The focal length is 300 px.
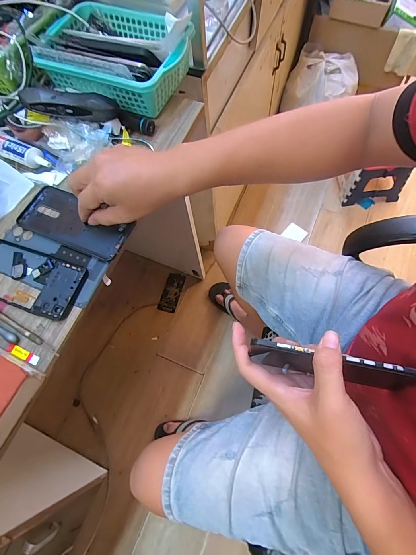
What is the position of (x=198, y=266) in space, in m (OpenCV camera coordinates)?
(-0.036, -0.041, 1.083)

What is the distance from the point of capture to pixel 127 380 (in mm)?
1068

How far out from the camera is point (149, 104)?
0.458 meters

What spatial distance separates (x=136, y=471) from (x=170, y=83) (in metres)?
0.642

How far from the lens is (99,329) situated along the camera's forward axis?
109.8 centimetres

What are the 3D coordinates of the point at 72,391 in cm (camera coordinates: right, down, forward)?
(-47.4, 39.8, 104.0)

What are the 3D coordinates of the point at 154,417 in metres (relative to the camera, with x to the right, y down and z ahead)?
(-0.179, 0.469, 0.992)

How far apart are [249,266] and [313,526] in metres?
0.409

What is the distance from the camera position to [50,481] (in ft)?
2.517

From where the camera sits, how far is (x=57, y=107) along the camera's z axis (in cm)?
43.7

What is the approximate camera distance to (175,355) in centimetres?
108.1

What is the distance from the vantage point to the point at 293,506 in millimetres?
402

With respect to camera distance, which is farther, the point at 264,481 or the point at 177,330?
the point at 177,330

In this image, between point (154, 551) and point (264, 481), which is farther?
point (154, 551)

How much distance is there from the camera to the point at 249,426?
0.497 meters

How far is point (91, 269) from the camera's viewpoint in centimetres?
39.1

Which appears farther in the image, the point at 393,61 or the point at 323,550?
the point at 393,61

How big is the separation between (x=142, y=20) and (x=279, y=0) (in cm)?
59.5

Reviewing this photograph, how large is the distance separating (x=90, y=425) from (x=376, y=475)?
0.993 m

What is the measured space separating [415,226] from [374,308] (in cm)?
15.9

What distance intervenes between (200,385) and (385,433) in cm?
79.0

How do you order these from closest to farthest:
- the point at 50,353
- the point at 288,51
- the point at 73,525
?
the point at 50,353
the point at 73,525
the point at 288,51

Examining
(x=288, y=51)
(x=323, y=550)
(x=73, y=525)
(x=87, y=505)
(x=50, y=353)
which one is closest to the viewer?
(x=50, y=353)
